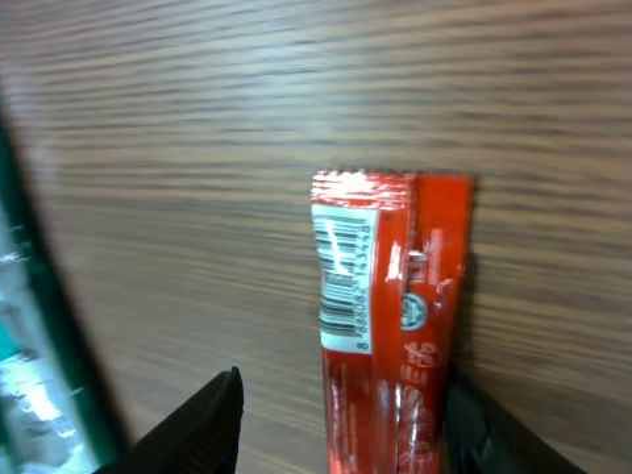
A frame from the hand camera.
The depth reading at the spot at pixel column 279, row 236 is 11 centimetres.
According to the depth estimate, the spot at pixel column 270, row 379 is 12 centimetres from the camera.
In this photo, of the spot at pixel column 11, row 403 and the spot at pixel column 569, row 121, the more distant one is the spot at pixel column 11, row 403.
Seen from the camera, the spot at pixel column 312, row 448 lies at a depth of 12 centimetres.
